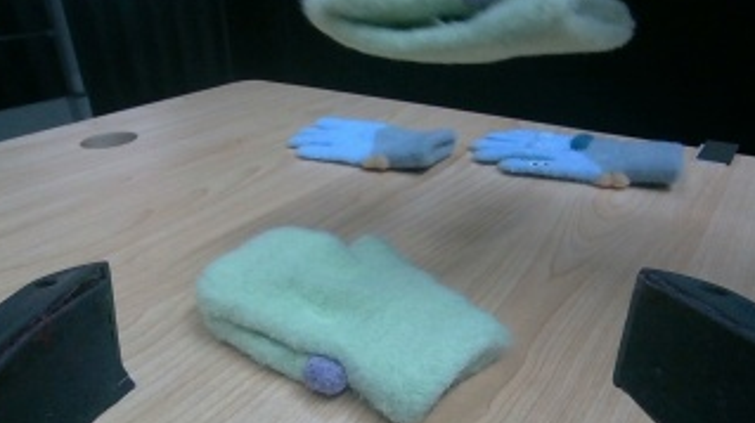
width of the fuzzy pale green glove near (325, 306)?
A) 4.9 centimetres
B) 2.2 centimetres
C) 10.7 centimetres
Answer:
C)
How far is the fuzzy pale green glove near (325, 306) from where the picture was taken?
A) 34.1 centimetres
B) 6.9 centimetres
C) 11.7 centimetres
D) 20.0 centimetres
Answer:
D)
